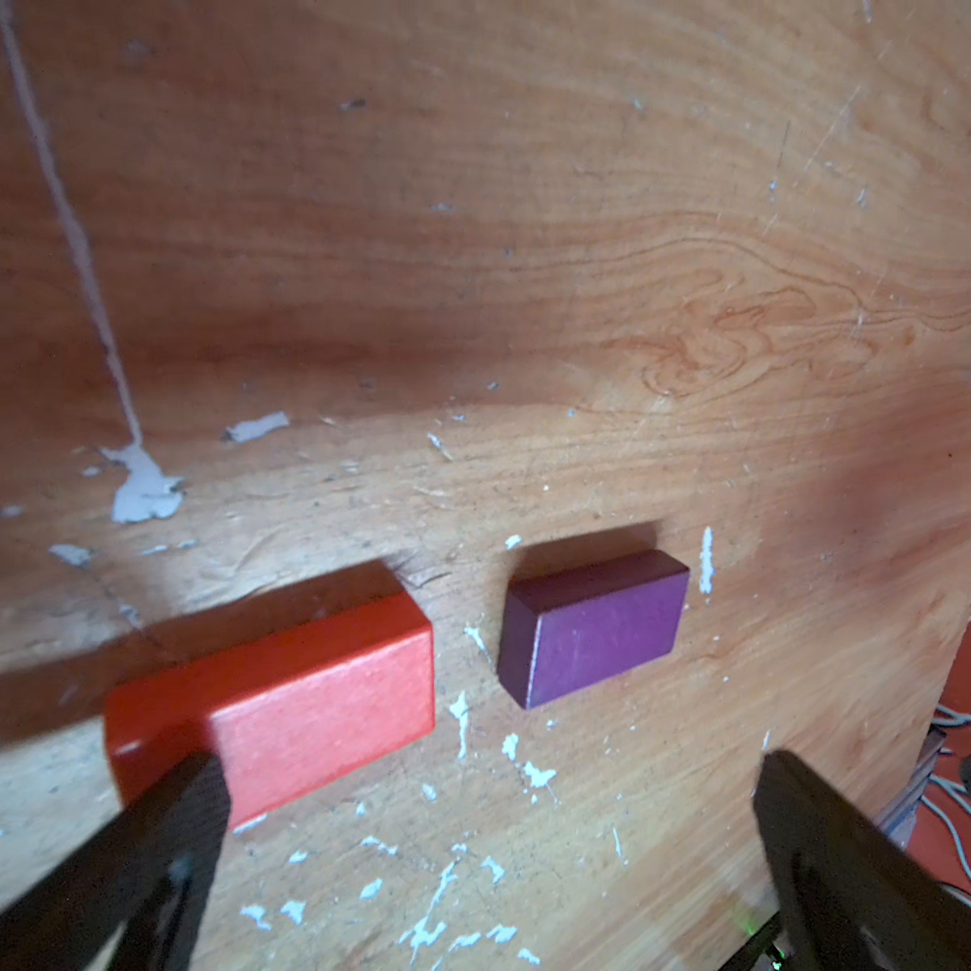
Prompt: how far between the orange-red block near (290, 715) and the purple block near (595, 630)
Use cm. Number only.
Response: 8.1

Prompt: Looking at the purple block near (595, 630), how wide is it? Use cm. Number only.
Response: 3.2

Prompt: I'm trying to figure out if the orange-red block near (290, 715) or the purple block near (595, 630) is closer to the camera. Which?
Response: orange-red block

